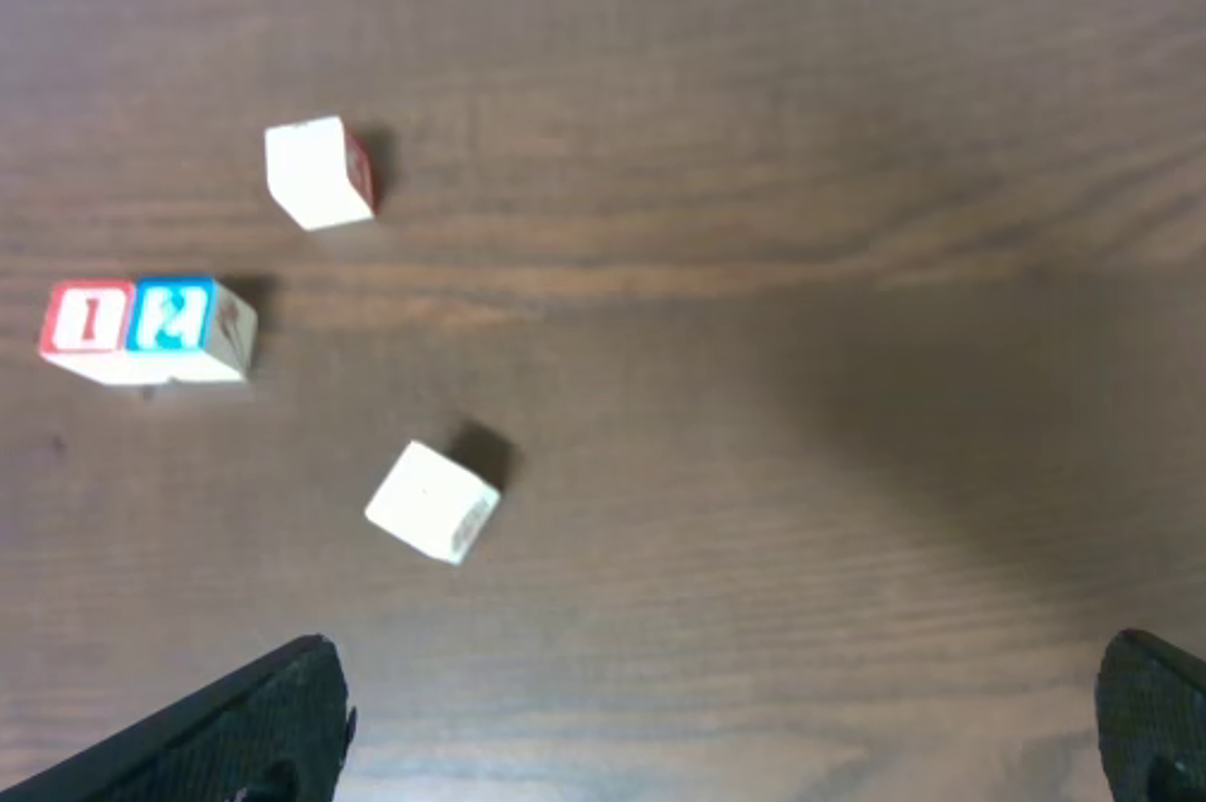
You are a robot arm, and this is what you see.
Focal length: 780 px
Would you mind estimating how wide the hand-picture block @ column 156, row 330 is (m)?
0.040 meters.
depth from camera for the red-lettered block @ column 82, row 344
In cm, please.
28.4 centimeters.
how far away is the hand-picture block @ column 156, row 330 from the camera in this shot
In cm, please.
28.4 centimeters.
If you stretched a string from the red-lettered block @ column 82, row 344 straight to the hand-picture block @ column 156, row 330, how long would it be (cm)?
2.8 centimeters.
